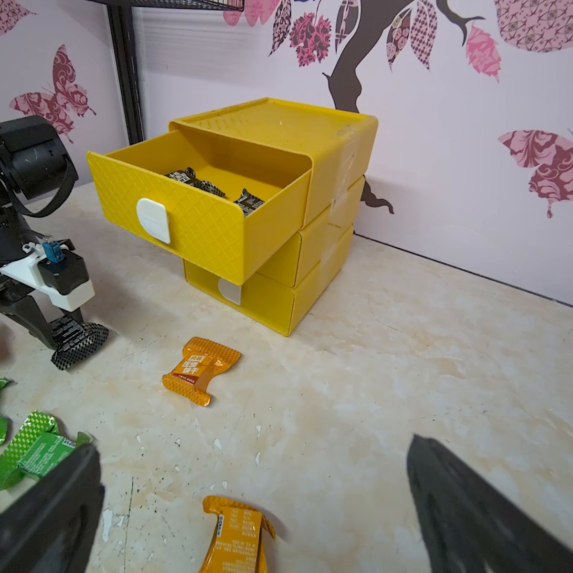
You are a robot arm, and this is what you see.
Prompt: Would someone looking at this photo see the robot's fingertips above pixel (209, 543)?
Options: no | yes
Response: yes

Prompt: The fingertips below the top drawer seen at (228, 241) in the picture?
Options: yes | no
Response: yes

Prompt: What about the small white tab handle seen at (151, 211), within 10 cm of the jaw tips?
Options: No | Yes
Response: No

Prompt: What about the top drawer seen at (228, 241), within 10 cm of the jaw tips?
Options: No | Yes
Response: No

